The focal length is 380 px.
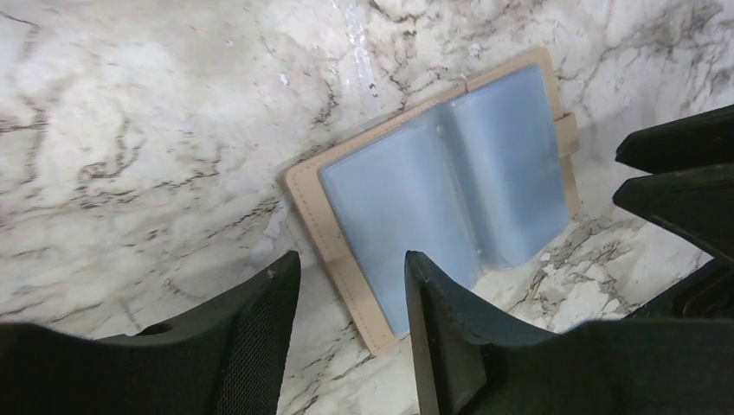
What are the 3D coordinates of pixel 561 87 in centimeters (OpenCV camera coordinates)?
(11.2, -7.3, 21.9)

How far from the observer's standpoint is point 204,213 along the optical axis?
0.490 ft

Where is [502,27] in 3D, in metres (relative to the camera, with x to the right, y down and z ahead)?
(0.069, -0.096, 0.194)

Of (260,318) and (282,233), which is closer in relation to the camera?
(260,318)

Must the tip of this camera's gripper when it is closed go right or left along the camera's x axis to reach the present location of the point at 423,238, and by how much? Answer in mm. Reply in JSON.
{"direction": "right", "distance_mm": 34}

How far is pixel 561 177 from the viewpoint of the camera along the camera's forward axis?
0.699 ft

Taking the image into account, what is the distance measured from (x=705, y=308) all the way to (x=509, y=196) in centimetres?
27.2

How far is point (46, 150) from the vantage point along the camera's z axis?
0.409ft

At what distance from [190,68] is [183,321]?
101 millimetres

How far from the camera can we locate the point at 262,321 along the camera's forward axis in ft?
0.309

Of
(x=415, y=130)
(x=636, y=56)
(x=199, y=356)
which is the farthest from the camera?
(x=636, y=56)

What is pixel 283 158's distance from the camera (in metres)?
0.158

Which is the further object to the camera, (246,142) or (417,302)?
(246,142)

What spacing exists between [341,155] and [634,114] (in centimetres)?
21.4

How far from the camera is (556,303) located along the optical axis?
0.824ft

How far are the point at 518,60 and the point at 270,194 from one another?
5.86 inches

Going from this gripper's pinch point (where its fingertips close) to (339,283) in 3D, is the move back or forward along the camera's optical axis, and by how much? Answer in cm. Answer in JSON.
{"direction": "forward", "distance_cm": 2.5}

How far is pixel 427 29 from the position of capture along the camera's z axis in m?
0.176

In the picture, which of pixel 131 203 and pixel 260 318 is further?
pixel 131 203

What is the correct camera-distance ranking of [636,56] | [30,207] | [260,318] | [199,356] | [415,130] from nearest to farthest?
[199,356] → [260,318] → [30,207] → [415,130] → [636,56]

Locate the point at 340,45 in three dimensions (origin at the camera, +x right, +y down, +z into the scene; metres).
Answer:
(-0.013, -0.072, 0.160)

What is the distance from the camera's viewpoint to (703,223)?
5.60 inches

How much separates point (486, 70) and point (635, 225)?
178 mm

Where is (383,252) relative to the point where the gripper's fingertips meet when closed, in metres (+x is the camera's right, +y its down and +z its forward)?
(0.014, 0.001, 0.030)

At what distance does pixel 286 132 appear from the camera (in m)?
0.157

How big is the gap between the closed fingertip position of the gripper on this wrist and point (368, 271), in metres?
0.031

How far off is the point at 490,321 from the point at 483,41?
6.29 inches
